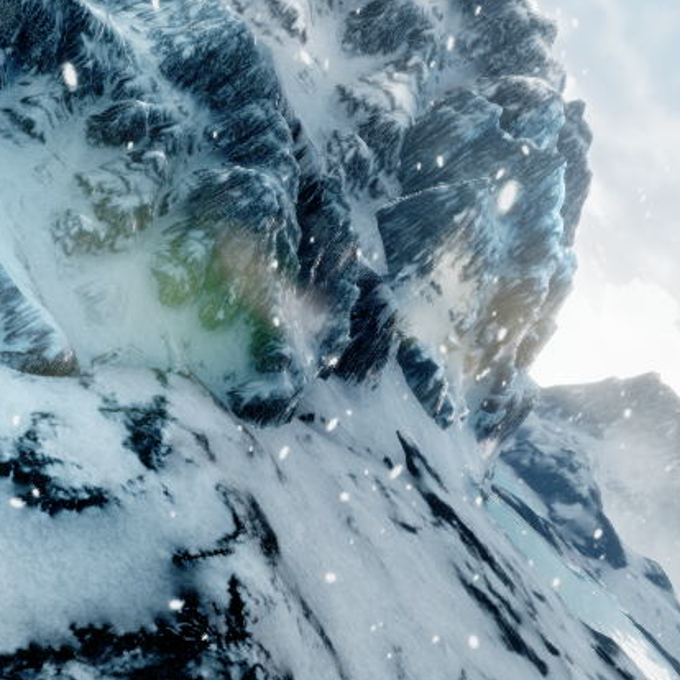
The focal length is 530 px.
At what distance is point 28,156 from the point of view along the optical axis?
7.41 m

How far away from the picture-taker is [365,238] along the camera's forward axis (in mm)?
20551

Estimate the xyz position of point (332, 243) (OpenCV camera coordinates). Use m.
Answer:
(-0.14, -2.31, 12.50)

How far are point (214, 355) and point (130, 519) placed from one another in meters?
4.18

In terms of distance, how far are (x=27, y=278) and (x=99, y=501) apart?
9.27 feet

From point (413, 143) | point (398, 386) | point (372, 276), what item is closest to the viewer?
point (372, 276)

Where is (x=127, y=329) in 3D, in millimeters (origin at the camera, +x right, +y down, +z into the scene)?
(-2949, -165, 7547)

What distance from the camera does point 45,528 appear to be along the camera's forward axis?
14.9 ft

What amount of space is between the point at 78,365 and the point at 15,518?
220 cm

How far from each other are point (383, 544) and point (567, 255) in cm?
2379

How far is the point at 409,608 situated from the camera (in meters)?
8.57

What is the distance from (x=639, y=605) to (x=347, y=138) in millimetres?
43247

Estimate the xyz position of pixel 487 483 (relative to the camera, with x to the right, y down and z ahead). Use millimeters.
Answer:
(7604, 7312, 26792)

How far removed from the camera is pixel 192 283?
889cm

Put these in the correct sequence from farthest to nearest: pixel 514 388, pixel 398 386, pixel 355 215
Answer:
1. pixel 514 388
2. pixel 355 215
3. pixel 398 386

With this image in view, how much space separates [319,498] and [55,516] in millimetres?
5217

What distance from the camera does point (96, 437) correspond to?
5.66 metres

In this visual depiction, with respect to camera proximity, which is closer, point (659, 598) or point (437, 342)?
point (437, 342)

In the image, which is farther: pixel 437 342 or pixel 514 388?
pixel 514 388

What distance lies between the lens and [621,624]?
31515 mm

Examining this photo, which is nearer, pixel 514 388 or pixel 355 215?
pixel 355 215

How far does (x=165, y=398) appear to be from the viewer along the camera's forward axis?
7.25m

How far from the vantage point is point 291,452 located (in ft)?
32.6
